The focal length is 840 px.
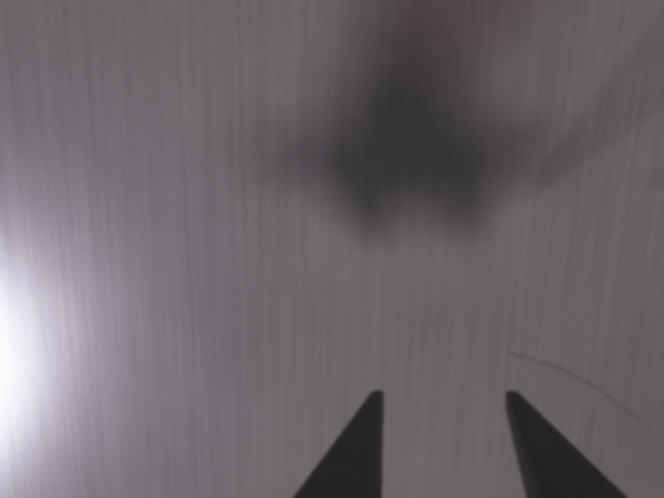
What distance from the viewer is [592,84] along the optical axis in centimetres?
17.3

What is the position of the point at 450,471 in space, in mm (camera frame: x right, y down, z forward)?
(30, 55, 208)

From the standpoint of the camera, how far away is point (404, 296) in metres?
0.19

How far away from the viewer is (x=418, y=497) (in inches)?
8.31

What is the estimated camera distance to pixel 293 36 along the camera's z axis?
0.568 feet

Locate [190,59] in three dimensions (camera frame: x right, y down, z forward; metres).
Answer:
(-0.029, -0.039, 0.176)

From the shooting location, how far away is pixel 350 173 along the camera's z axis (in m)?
0.18

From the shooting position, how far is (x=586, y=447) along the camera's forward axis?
0.20 metres

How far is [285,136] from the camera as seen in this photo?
0.592 feet

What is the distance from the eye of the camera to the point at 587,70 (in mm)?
172

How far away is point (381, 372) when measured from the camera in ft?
0.65
